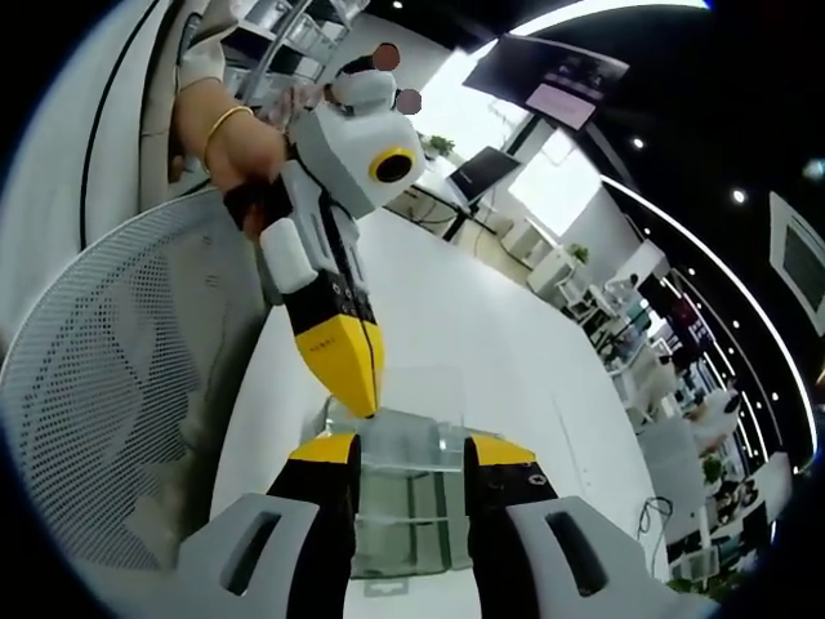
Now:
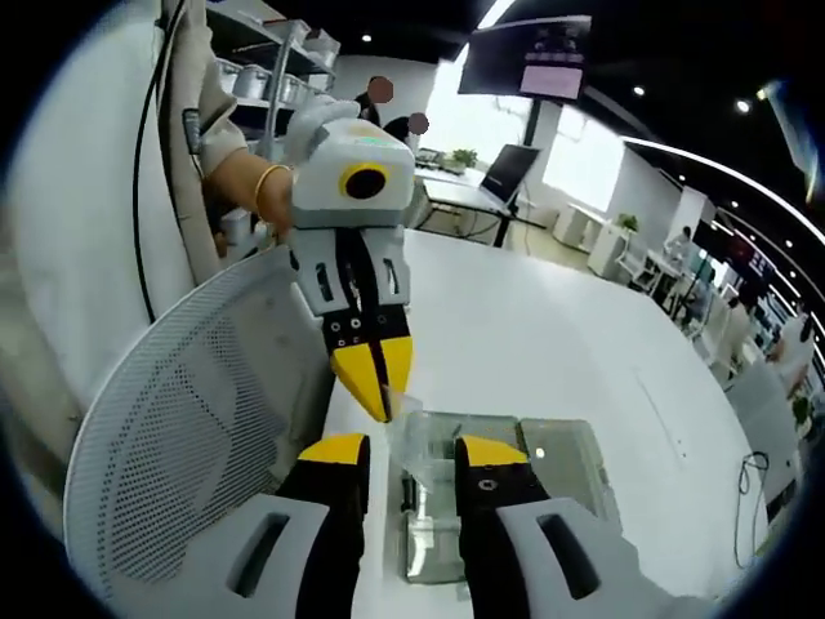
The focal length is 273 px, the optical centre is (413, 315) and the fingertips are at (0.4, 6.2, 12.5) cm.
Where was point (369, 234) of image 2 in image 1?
[338, 208]
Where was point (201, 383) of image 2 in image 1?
[121, 328]
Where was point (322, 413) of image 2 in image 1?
[239, 377]
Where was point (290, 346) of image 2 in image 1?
[219, 296]
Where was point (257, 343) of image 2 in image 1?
[186, 289]
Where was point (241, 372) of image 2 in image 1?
[164, 320]
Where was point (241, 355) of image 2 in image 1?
[168, 301]
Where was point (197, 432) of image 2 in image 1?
[111, 381]
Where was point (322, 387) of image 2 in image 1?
[243, 348]
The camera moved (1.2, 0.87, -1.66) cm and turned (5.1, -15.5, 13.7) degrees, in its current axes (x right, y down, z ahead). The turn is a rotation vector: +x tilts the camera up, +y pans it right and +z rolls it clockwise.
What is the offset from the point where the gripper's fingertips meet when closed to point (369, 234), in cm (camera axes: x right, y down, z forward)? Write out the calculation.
In image 1: (338, 208)
Lens distortion: too large to triangulate
Depth: about 18.0 cm
Right of the camera: about -3.0 cm
Down from the camera: about -5.6 cm
From the fingertips = (right, down, depth) - fingertips = (-3.0, -5.6, 18.0) - (0.4, 6.2, 12.5) = (-3.4, -11.8, 5.5) cm
Between the fingers? no
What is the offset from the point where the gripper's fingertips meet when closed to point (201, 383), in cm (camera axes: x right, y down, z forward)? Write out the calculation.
In image 1: (121, 328)
Lens distortion: too large to triangulate
Depth: about 16.6 cm
Right of the camera: about -17.1 cm
Down from the camera: about 5.5 cm
From the fingertips = (right, down, depth) - fingertips = (-17.1, 5.5, 16.6) - (0.4, 6.2, 12.5) = (-17.5, -0.7, 4.1) cm
Between the fingers? no
